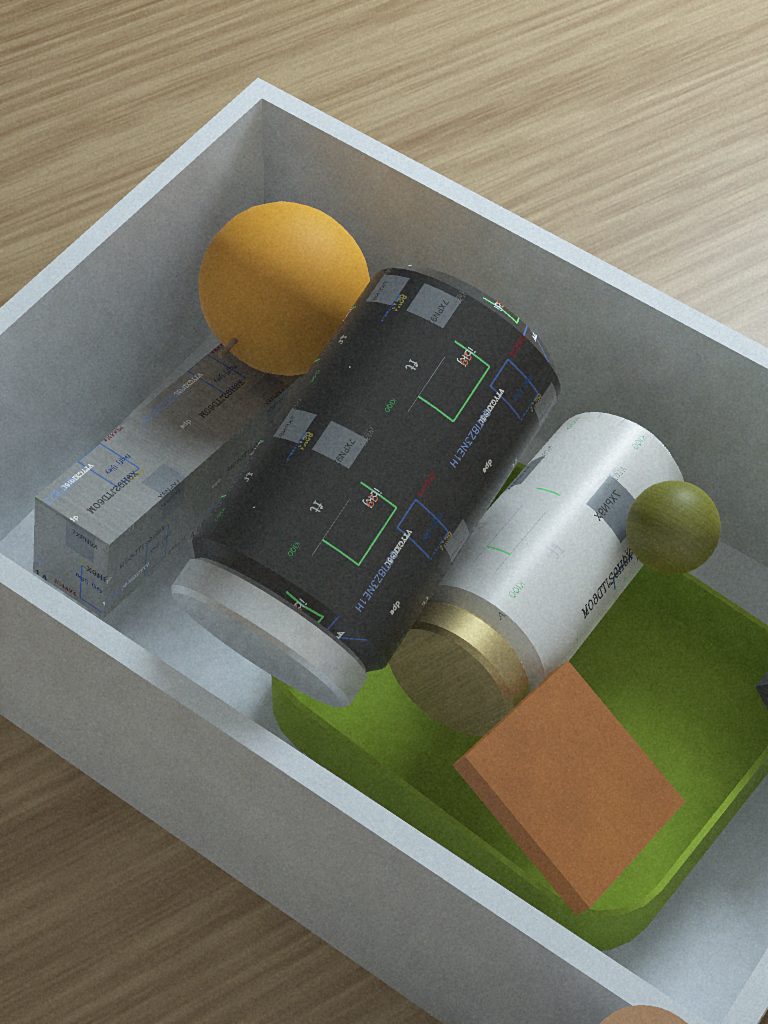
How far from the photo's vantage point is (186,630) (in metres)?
0.784

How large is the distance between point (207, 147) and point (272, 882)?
1.002ft

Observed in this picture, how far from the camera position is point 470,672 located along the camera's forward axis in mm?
672

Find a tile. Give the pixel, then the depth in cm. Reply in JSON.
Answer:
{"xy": [570, 787], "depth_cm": 65.3}

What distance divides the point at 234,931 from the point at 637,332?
287 mm

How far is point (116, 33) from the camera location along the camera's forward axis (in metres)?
0.997

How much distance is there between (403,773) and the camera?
2.448ft

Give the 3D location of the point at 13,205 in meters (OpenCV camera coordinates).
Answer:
(-0.184, -0.152, 0.922)

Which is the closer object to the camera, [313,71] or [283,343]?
[283,343]

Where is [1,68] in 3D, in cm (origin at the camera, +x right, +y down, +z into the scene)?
(-20.1, -23.3, 97.8)

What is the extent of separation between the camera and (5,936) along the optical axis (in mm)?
707

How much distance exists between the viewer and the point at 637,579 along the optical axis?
0.793m

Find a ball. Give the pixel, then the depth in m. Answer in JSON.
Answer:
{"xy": [673, 527], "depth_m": 0.687}

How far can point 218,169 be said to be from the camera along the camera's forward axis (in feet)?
2.625

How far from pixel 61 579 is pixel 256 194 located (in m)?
0.214

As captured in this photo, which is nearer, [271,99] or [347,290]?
[347,290]

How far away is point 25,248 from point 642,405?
319 millimetres

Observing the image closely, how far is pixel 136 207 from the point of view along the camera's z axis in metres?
0.761

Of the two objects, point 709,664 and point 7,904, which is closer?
point 7,904
